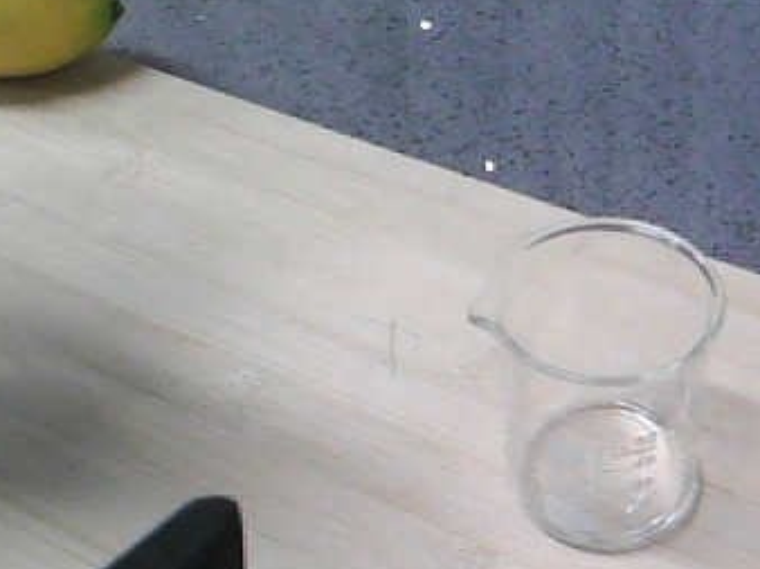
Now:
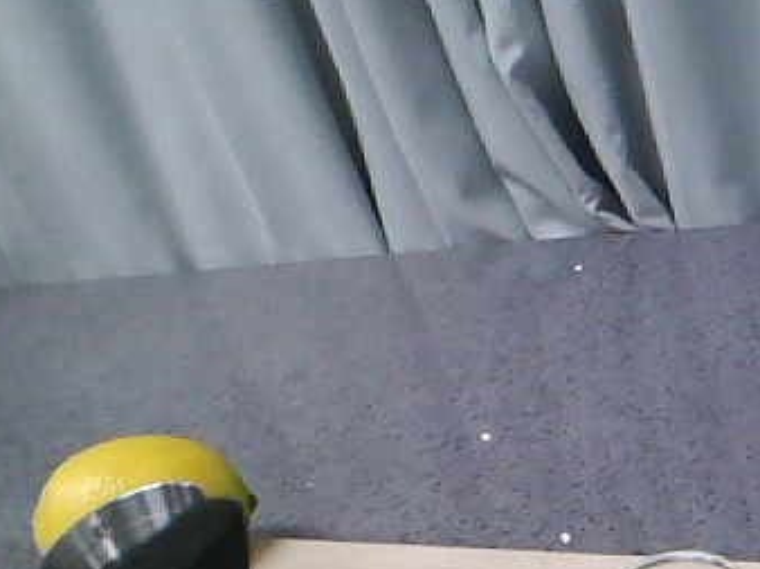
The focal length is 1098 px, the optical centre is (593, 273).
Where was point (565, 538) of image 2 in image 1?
[489, 167]
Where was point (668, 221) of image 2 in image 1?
out of view
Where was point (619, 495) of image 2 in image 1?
[566, 137]
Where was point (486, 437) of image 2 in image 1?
[426, 25]
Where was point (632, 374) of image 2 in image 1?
[618, 4]
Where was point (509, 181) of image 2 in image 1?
out of view
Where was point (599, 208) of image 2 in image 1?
out of view
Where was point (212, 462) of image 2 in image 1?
out of view
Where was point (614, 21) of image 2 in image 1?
out of view
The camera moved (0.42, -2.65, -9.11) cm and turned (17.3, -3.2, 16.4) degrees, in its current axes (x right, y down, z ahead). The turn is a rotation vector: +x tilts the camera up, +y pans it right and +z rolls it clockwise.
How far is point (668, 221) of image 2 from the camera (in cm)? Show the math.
Same point in image 1: out of view, so can't triangulate
Depth by eye: about 73.7 cm
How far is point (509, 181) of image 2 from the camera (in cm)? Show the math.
Same point in image 1: out of view, so can't triangulate
Depth by eye: about 77.3 cm
